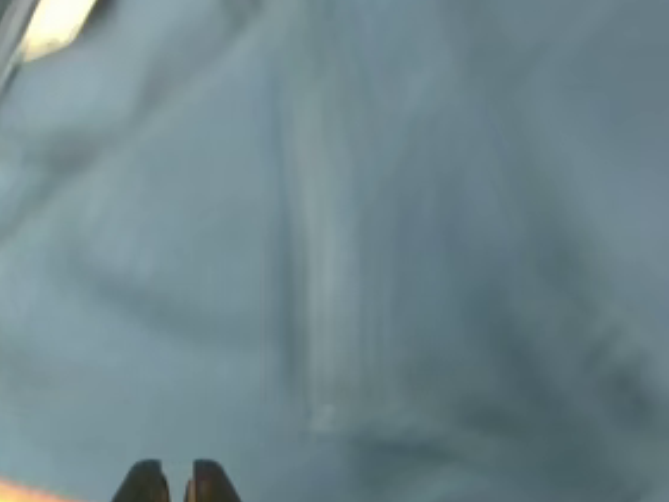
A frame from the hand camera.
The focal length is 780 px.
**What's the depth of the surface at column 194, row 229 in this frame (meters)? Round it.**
~0.25 meters

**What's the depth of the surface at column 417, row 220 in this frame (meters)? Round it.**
~0.27 meters

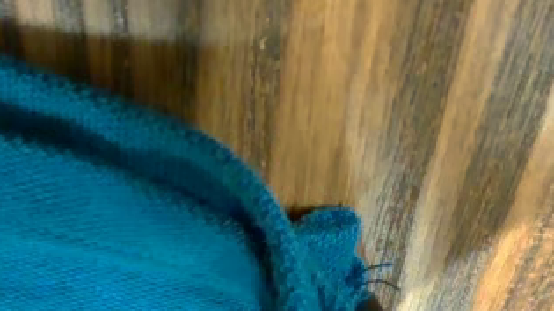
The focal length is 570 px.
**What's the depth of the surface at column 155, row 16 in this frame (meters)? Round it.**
~0.07 meters

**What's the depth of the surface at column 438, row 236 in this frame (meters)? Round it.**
~0.09 meters

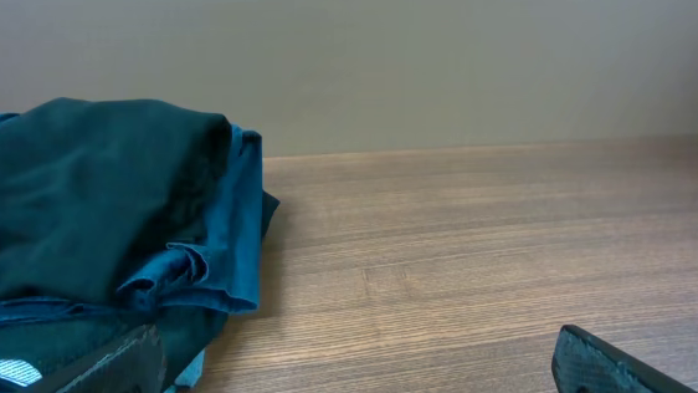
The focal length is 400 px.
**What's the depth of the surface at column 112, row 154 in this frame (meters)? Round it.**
~0.30 meters

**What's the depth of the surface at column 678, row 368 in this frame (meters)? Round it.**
~0.28 meters

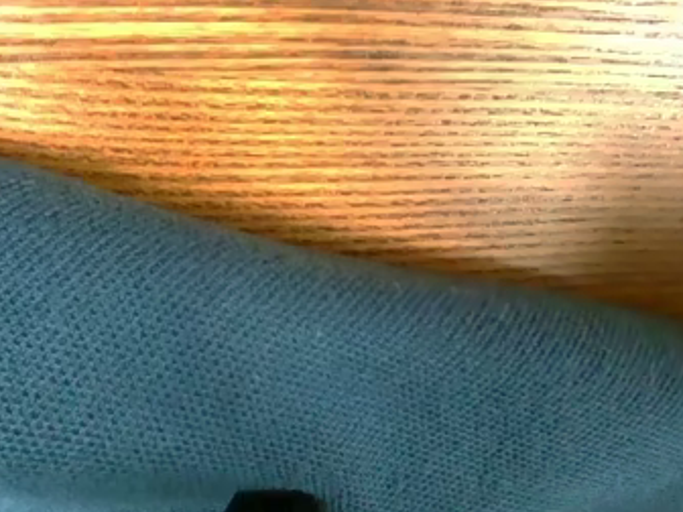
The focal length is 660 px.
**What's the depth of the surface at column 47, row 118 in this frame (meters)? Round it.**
~0.10 meters

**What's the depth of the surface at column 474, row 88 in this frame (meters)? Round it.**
~0.12 meters

